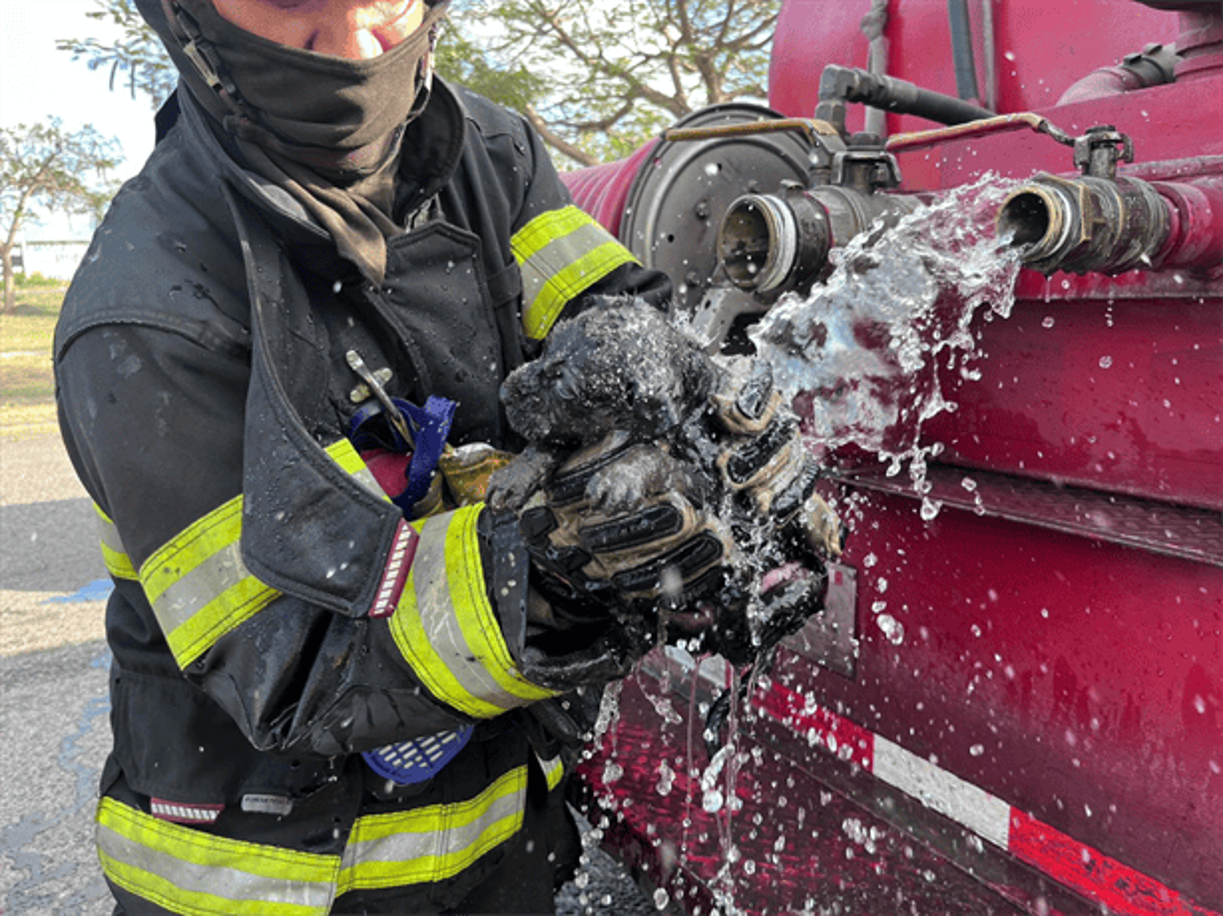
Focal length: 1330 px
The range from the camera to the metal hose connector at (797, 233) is 4.2 feet.
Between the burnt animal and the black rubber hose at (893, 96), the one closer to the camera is the burnt animal.
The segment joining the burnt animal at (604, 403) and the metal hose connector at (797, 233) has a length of 1.3 feet.
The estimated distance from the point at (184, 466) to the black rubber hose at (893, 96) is 3.0 feet.
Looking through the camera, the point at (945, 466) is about 4.5 feet away.
